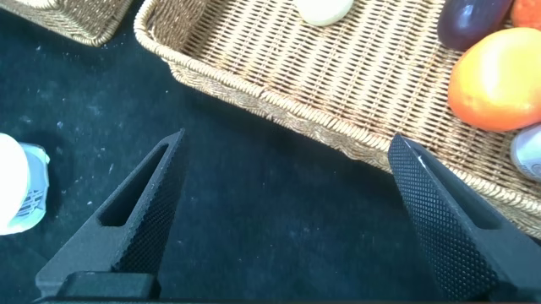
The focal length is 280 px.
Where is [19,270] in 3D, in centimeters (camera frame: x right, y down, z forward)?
(-25.2, 11.7, 27.5)

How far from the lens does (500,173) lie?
0.227 meters

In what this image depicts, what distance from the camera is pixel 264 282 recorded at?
24.0cm

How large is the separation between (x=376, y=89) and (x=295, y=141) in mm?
89

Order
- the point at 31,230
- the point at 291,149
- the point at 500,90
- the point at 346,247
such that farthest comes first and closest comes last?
the point at 31,230
the point at 291,149
the point at 346,247
the point at 500,90

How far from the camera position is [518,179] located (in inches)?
8.86

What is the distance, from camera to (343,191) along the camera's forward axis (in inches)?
9.65

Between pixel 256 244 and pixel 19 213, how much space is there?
231 mm

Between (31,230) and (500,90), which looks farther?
(31,230)

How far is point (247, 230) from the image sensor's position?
251mm

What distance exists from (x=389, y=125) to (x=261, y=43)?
150mm

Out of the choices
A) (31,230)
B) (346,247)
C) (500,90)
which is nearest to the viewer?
(500,90)

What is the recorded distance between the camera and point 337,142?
0.759 feet

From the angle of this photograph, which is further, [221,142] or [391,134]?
[221,142]

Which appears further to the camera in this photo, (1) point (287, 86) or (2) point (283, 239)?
(1) point (287, 86)

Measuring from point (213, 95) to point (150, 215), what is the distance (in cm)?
21.3

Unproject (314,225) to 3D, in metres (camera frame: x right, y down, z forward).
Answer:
(0.041, 0.063, 0.243)

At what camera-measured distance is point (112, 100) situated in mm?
301

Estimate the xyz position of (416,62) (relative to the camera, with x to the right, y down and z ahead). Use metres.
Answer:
(0.138, -0.087, 0.255)

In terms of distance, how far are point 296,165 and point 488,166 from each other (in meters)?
0.162

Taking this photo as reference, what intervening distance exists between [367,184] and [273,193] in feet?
0.277

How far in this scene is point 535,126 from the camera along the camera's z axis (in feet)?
0.667

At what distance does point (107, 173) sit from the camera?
284mm
